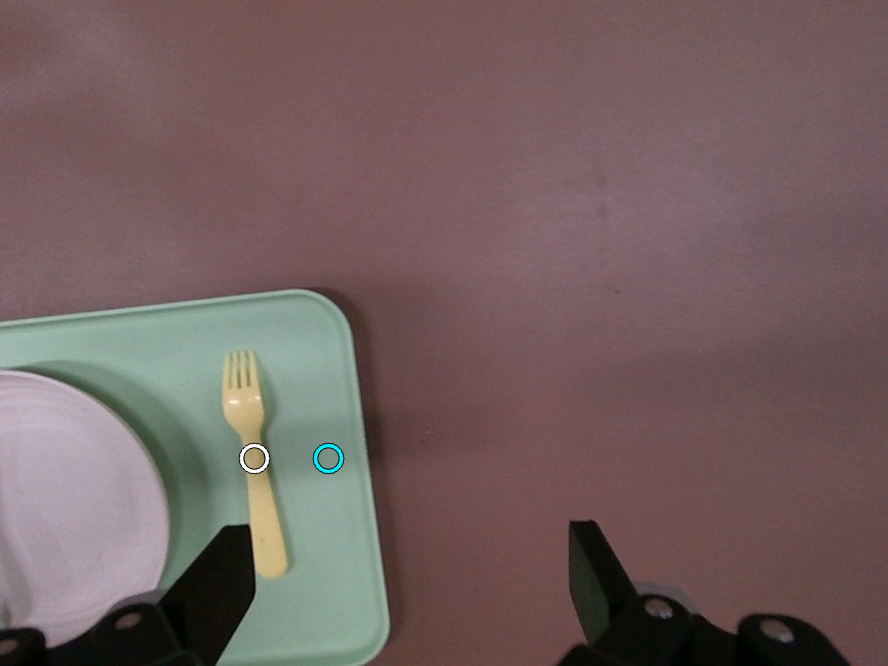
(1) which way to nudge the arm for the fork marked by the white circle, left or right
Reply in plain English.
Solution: Left for the fork marked by the white circle.
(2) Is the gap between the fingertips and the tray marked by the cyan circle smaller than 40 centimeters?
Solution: yes
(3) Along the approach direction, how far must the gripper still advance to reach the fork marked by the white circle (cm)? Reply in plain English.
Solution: 19.5 centimeters along the approach axis.
